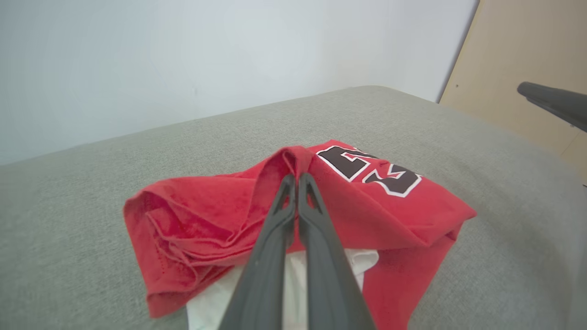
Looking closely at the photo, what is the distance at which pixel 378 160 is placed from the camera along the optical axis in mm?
218

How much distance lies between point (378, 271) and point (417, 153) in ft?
0.69

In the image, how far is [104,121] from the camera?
416 mm

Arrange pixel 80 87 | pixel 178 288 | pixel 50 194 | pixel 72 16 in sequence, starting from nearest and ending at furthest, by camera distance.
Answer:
pixel 178 288, pixel 50 194, pixel 72 16, pixel 80 87

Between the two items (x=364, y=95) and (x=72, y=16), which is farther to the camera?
(x=364, y=95)

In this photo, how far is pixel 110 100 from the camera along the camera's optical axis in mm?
407

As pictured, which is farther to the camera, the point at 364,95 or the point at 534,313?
the point at 364,95

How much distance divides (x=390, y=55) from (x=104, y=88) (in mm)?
878

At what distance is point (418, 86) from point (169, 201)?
1.16 meters

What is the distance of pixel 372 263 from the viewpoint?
159 mm

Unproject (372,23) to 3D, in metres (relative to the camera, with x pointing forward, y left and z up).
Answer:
(0.687, -0.249, 0.480)

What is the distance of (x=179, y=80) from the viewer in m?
0.46

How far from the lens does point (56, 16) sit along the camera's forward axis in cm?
31.3

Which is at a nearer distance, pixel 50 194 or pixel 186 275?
pixel 186 275

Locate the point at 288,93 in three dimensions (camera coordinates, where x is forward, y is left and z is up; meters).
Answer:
(0.636, 0.016, 0.234)

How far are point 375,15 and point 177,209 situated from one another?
821 millimetres

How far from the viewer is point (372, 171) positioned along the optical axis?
0.20 m

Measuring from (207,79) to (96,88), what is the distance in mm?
202

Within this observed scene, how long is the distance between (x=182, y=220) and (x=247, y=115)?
265 mm

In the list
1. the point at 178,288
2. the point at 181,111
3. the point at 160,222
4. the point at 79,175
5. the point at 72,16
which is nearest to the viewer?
the point at 178,288

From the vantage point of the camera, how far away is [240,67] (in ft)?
1.71

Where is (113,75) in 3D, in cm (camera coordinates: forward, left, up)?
(39.2, 33.1, 18.1)

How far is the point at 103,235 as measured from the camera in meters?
0.16
